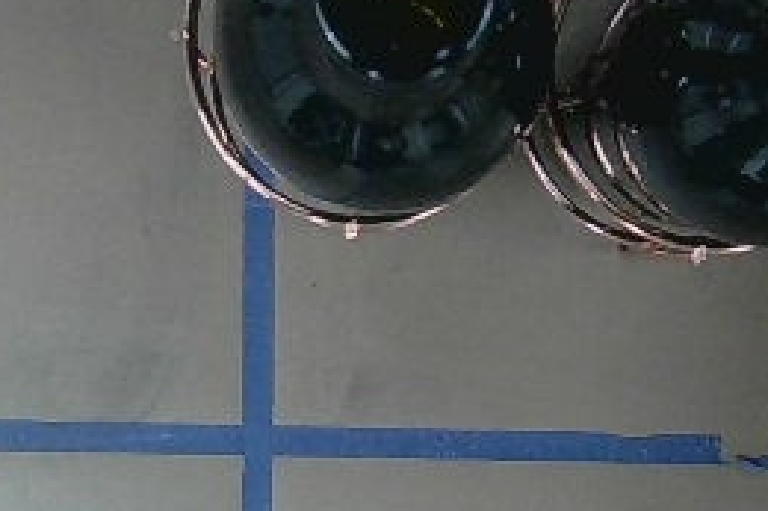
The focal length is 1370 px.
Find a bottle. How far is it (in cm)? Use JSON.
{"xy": [382, 7], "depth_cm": 18.8}
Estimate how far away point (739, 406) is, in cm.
45.2
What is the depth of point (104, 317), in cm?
44.4
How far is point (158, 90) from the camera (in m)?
0.436
